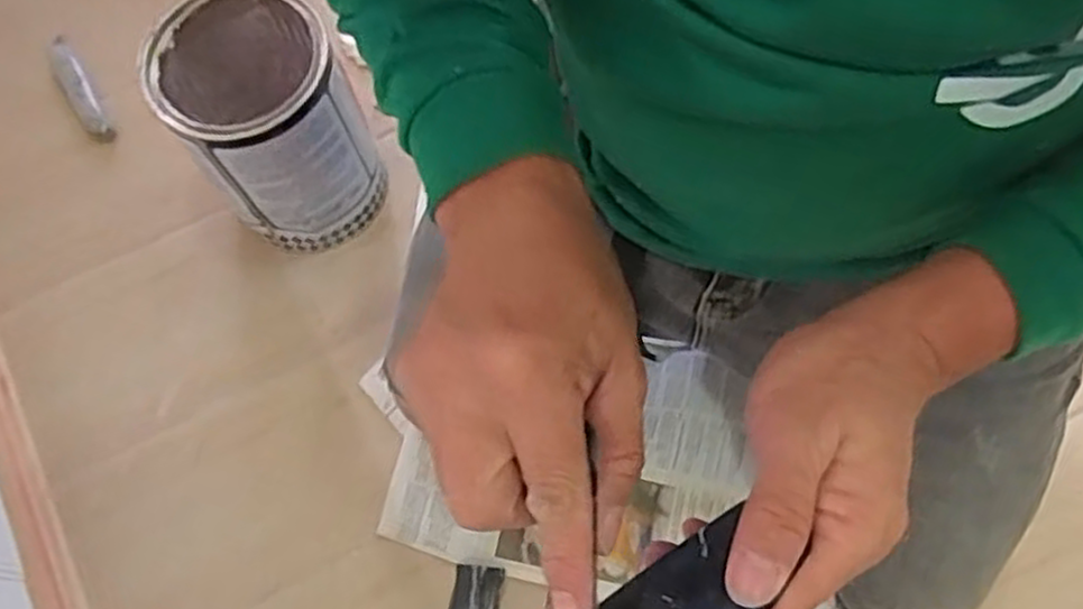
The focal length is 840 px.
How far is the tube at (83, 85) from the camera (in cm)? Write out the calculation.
Opposite edges: (53, 40), (109, 144)
True size ≈ 13.1 cm
Size in pixels = √((109 - 53)² + (144 - 40)²) = 118 px
Depth = focal length · true size / size in pixels = 840 · 13.1 / 118 = 93.3 cm
